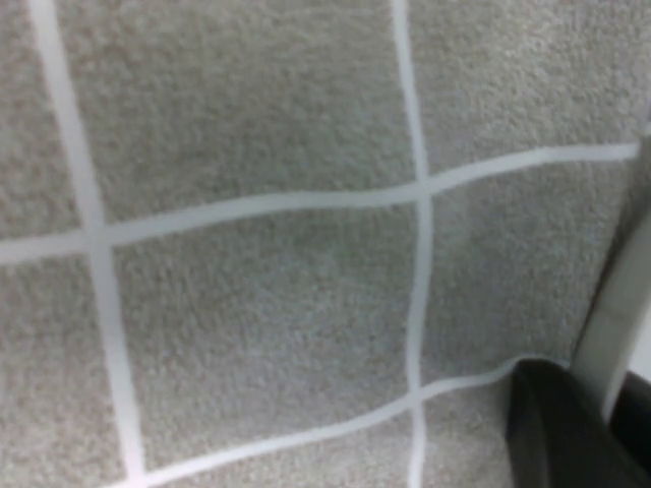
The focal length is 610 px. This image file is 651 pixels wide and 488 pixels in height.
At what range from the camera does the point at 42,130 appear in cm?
7.9

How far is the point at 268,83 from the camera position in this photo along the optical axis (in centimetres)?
8.8

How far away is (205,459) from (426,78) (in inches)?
2.75

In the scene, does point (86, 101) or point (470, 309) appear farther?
point (470, 309)

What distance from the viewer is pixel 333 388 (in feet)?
0.342

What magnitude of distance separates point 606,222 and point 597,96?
0.074 ft

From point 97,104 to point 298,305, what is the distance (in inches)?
1.64

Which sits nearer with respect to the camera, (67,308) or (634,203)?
(67,308)

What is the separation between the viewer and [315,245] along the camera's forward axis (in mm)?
97

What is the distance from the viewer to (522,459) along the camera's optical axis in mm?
102

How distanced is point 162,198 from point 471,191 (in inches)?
2.00

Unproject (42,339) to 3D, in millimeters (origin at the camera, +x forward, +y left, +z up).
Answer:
(86, 39, -12)

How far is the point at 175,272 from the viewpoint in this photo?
0.295ft

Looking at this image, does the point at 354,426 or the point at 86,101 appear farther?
the point at 354,426

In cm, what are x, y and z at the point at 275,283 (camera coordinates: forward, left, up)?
(9.6, 0.7, -0.5)

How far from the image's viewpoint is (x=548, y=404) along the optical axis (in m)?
0.093

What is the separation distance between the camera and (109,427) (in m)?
0.093

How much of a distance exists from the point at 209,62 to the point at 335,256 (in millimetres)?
35

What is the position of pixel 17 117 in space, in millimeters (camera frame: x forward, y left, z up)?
(78, 38, 17)

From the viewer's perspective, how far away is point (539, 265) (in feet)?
0.372

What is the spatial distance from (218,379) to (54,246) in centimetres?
3.1
